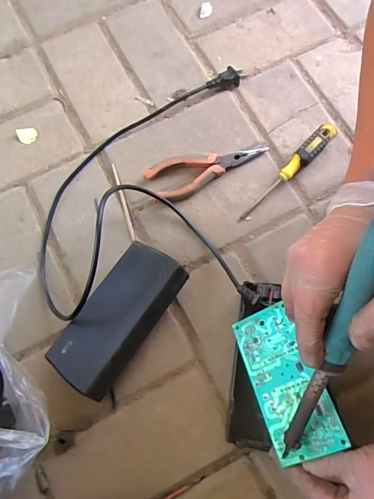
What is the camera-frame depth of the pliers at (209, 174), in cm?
48.2
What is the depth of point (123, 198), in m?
0.47
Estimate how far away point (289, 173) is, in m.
0.47
